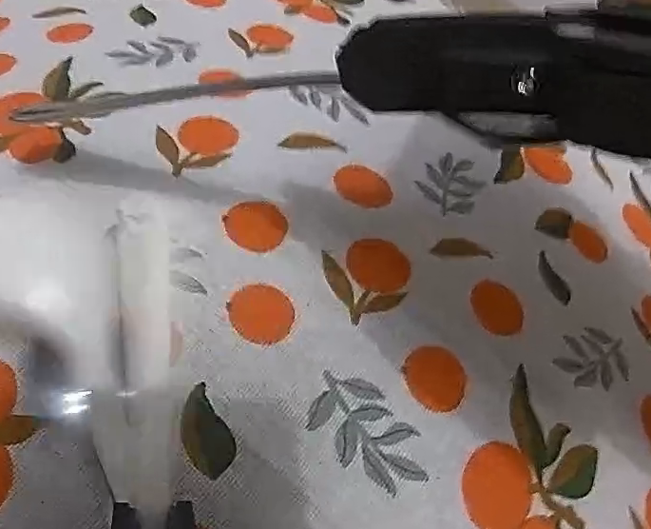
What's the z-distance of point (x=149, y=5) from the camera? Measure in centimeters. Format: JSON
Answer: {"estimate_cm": 25.8}
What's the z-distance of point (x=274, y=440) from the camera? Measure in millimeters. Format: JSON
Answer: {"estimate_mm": 142}
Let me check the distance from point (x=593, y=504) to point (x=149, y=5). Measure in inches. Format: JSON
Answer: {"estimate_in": 10.8}
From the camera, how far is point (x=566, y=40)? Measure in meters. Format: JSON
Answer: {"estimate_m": 0.087}
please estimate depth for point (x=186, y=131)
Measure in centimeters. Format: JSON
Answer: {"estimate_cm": 20.4}
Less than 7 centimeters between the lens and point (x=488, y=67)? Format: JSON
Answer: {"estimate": false}
